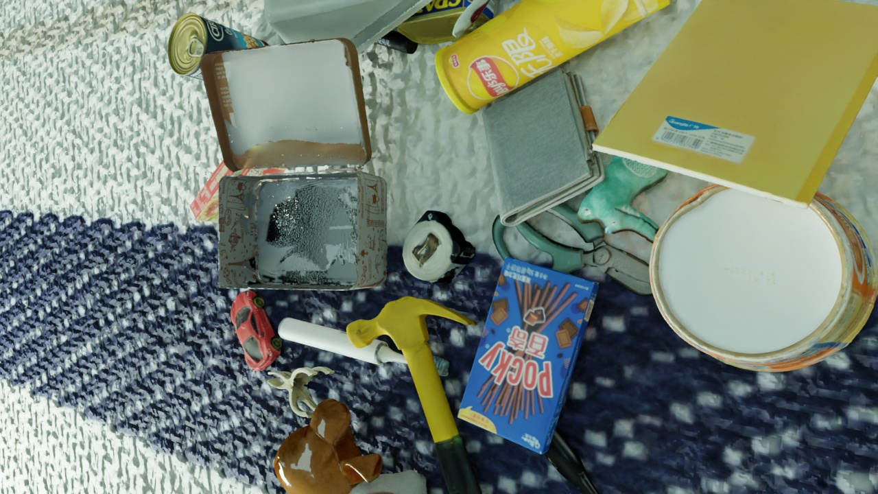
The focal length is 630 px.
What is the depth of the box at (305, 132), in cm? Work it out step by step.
Edges: (293, 43), (293, 289)
Actual span ≈ 26.8 cm
Apparent span = 289 − 43 = 246 px
Distance from the camera = focal length × actual span ÷ apparent span = 630 × 26.8 ÷ 246 = 68.6 cm
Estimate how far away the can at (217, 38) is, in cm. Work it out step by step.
Edges: (184, 14), (264, 46)
Actual span ≈ 11.1 cm
Apparent span = √((264 − 184)² + (46 − 14)²) = 86 px
Distance from the camera = focal length × actual span ÷ apparent span = 630 × 11.1 ÷ 86 = 81.3 cm
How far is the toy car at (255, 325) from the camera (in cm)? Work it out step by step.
Edges: (242, 292), (268, 366)
Actual span ≈ 10.0 cm
Apparent span = √((268 − 242)² + (366 − 292)²) = 78 px
Distance from the camera = focal length × actual span ÷ apparent span = 630 × 10.0 ÷ 78 = 80.8 cm
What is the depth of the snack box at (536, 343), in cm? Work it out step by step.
Edges: (553, 269), (502, 437)
Actual span ≈ 15.8 cm
Apparent span = √((553 − 502)² + (437 − 269)²) = 176 px
Distance from the camera = focal length × actual span ÷ apparent span = 630 × 15.8 ÷ 176 = 56.6 cm
